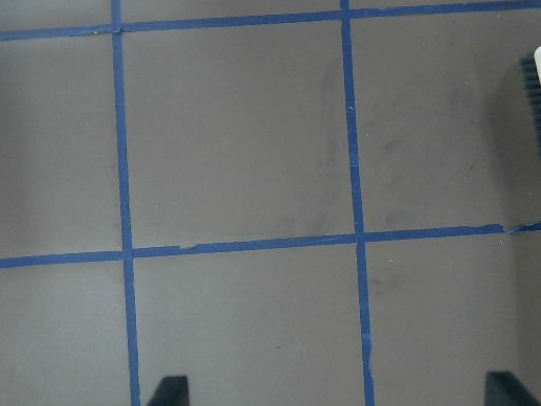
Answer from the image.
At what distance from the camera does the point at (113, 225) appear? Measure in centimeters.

51.9 centimetres

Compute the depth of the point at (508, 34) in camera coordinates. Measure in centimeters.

50.5 centimetres

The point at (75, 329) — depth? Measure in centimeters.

51.9 centimetres

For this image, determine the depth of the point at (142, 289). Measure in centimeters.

51.7 centimetres

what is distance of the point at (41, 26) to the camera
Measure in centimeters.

52.8 centimetres

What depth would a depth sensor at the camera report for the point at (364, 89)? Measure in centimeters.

51.1 centimetres

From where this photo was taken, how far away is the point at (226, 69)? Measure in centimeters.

51.8 centimetres

